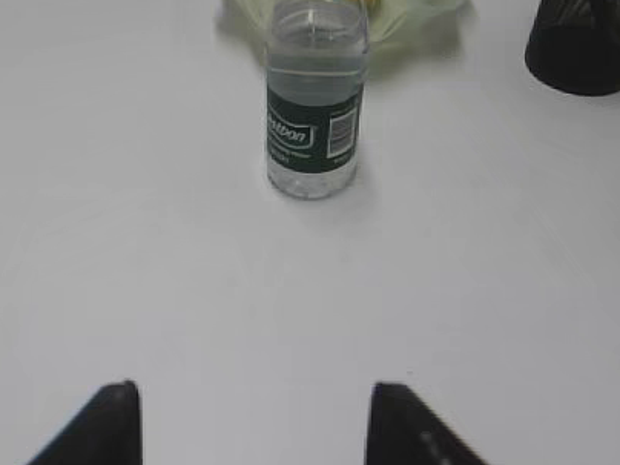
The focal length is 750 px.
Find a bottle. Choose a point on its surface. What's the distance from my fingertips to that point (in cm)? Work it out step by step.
Where the fingertips would meet: pixel (252, 459), depth ~ 12.0 cm
Bottle: pixel (318, 25), depth ~ 40.1 cm
Forward = object depth - fingertip depth = 40.1 - 12.0 = 28.1 cm
Right of the fingertips ~ 4.2 cm
Down from the fingertips ~ -14.7 cm
Distance = sqrt(forward**2 + right**2 + down**2) = sqrt(28.1**2 + 4.2**2 + (-14.7)**2) = 32.0 cm
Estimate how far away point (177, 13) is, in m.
0.631
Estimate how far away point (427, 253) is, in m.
0.450
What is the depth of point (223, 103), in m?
0.550
